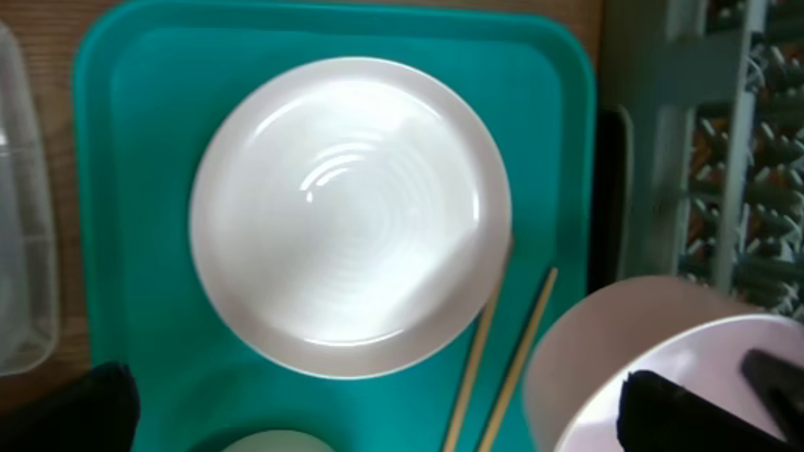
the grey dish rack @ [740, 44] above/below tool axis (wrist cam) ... Up by 3.7 centimetres.
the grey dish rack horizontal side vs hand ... Right.
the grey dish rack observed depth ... 24.7 centimetres.
